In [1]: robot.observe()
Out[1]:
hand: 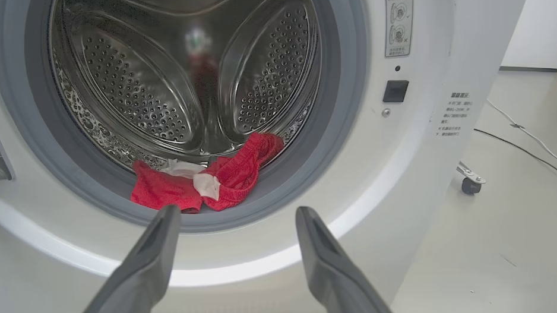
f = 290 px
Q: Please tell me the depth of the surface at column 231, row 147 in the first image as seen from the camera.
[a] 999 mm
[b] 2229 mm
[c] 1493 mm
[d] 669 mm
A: d
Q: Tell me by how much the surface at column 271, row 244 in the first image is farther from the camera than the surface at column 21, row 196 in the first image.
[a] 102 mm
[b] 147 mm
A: a
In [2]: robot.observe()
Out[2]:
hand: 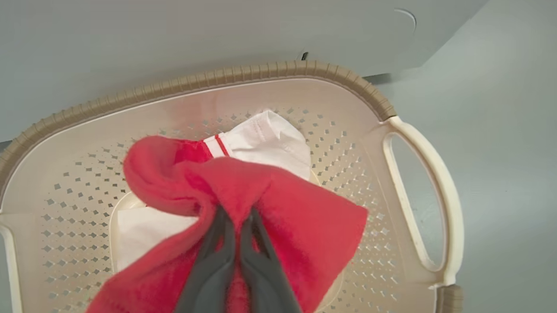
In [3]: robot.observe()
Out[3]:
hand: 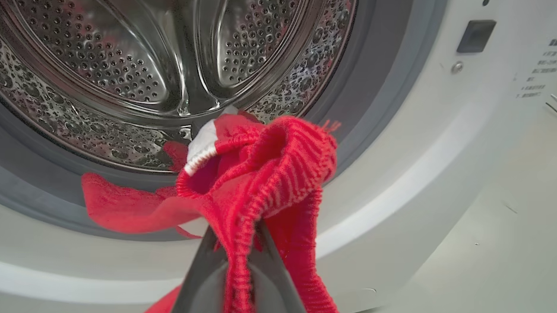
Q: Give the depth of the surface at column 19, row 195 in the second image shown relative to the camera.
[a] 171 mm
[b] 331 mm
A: a
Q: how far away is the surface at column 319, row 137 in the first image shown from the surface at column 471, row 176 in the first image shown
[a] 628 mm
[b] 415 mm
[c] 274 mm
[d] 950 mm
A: d
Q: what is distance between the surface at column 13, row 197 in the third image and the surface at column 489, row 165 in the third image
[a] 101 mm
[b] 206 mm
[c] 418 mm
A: c
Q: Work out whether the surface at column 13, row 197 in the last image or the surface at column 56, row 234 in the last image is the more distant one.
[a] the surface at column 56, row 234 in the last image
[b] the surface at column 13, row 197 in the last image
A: a
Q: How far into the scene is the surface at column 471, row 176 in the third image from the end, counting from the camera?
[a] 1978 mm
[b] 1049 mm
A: b
